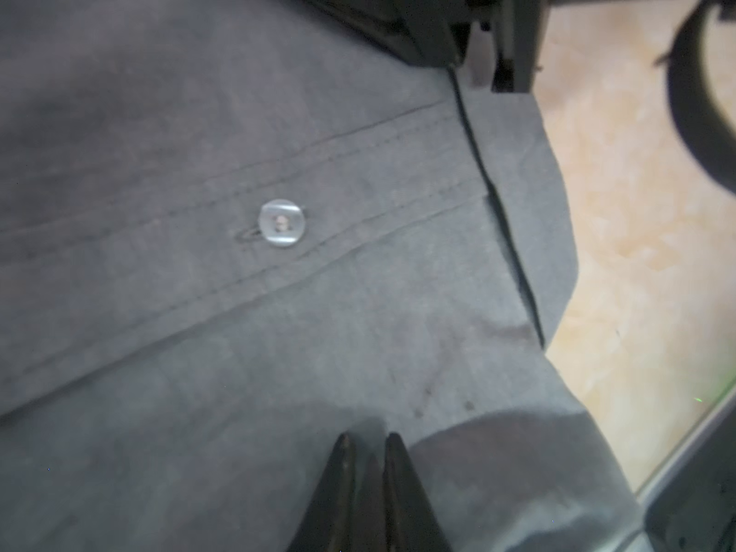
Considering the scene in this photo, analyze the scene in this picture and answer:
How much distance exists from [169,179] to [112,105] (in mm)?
22

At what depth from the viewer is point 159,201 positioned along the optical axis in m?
0.083

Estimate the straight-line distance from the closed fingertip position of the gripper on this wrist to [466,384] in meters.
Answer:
0.042

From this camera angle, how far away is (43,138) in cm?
7.6

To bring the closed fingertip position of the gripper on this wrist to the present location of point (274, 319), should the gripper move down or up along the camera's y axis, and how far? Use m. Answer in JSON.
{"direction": "up", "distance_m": 0.039}

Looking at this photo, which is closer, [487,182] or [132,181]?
[132,181]

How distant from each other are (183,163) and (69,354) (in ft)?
0.173

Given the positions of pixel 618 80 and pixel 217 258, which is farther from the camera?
pixel 618 80

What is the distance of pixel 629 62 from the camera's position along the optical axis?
158mm

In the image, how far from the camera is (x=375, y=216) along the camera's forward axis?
0.103m

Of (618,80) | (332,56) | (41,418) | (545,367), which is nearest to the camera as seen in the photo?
(41,418)

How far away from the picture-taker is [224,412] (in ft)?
0.289

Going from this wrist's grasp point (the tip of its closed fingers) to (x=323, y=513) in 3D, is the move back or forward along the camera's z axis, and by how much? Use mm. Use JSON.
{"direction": "back", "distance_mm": 30}

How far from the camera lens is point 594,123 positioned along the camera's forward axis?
0.152m

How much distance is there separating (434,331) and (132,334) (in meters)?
0.089

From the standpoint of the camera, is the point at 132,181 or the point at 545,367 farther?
the point at 545,367

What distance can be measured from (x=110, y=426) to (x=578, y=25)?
0.233 m

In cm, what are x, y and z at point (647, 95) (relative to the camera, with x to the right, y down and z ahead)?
(14.7, -8.9, 16.2)

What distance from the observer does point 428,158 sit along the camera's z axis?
0.109 meters

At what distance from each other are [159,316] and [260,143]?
0.174ft

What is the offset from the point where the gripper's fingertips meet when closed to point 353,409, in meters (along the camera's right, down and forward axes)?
(-0.004, -0.011, 0.005)

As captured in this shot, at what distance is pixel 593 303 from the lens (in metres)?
0.155

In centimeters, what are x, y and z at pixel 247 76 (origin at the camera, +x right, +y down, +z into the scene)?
(-3.6, -5.5, 9.1)

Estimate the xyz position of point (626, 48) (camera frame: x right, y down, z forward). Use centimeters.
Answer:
(13.2, -10.8, 15.7)

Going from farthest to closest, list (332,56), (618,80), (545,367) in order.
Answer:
(618,80), (545,367), (332,56)

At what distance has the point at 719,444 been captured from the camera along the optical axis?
0.598 feet

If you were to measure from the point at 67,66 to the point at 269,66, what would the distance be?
5.0 cm
